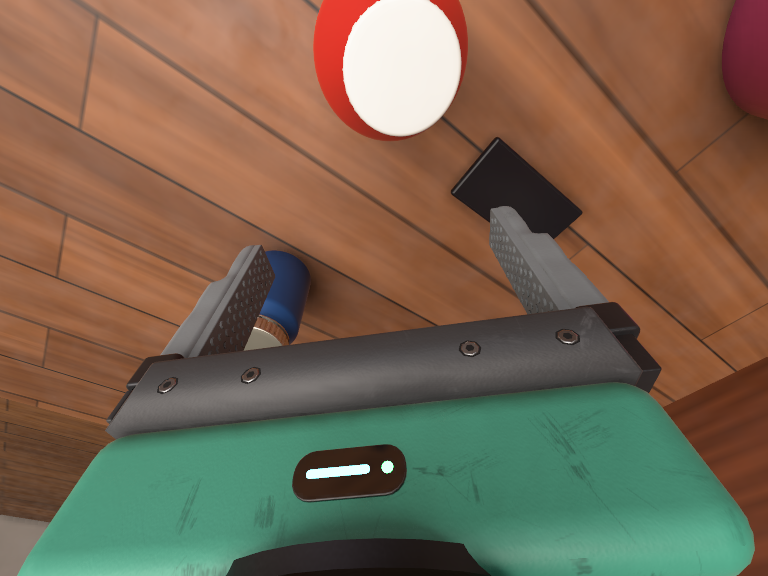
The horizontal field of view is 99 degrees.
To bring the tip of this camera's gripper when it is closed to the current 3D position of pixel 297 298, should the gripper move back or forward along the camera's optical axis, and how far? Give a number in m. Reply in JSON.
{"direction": "forward", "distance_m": 0.143}

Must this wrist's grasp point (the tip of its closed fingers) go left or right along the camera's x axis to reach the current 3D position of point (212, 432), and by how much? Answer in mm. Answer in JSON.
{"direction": "left", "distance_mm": 30}

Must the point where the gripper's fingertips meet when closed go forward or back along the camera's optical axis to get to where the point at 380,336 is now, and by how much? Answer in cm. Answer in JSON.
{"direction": "back", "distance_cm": 8.4}

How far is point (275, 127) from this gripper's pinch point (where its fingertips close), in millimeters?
176

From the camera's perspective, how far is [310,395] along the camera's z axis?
6.9 centimetres

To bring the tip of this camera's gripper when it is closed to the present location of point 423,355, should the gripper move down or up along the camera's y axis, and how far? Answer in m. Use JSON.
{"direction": "down", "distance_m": 0.037}

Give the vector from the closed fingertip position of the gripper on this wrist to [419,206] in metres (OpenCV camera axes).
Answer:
(0.038, -0.057, 0.152)

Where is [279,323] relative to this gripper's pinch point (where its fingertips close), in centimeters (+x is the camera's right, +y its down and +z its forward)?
(-8.5, 5.2, 11.5)

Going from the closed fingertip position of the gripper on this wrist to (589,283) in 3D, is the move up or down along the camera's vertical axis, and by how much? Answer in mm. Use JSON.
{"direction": "down", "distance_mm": 20}

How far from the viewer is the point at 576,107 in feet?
0.88

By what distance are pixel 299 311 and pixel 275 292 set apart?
0.03 metres

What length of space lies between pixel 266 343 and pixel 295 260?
0.10 metres

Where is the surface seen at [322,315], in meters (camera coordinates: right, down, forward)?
(-0.074, 0.033, 0.396)

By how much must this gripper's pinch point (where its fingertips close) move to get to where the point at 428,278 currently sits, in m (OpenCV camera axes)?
(0.054, 0.011, 0.203)

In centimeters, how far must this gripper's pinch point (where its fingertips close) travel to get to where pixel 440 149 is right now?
16.4

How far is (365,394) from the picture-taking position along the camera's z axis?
6.7cm

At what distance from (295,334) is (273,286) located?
0.157ft

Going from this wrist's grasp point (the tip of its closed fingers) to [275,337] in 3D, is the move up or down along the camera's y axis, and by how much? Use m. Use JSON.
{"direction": "down", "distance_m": 0.062}

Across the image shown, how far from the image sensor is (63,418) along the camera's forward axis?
1.81 metres

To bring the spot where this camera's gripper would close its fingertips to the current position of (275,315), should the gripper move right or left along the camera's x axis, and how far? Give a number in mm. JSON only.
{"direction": "left", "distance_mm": 88}
